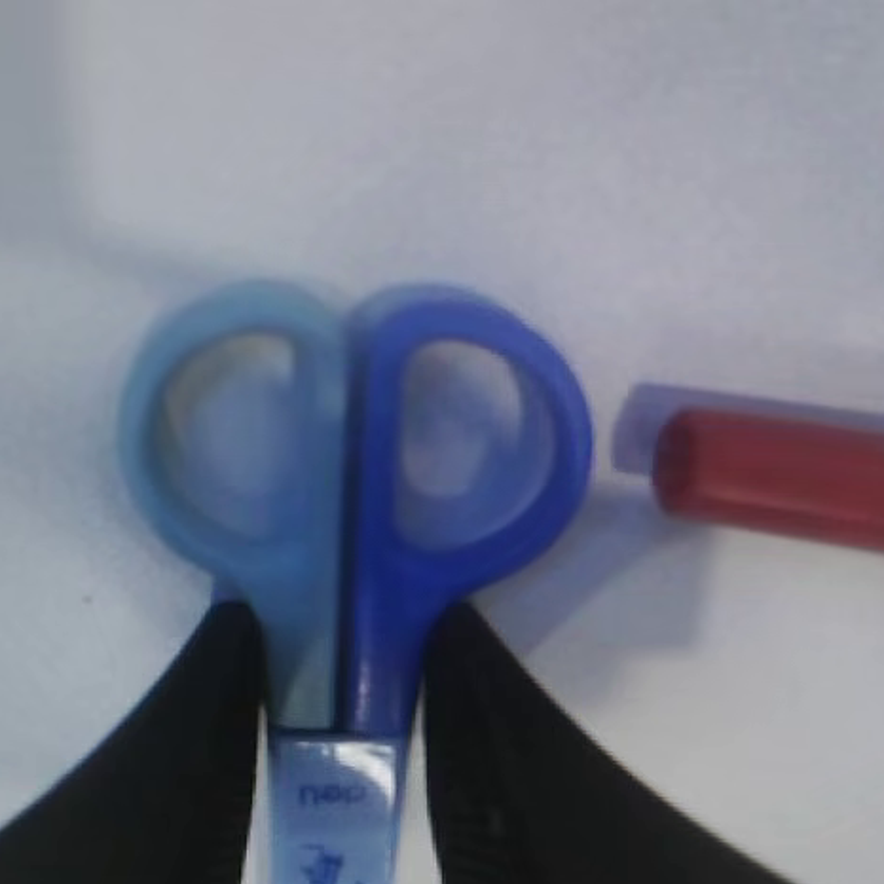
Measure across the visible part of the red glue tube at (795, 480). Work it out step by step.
Physical size ≈ 1.2 cm
Opposite edges: (788, 534), (804, 421)
Size in pixels = √((804 - 788)² + (534 - 421)²) = 114 px
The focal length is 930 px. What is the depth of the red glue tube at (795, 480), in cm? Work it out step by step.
Distance from the camera = focal length × physical size / size in pixels = 930 × 1.2 / 114 = 9.8 cm
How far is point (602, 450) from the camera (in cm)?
11.0
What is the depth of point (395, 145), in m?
0.10
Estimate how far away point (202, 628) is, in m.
0.11
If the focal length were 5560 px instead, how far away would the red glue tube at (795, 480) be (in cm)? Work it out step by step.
Distance from the camera = focal length × physical size / size in pixels = 5560 × 1.2 / 114 = 58.5 cm
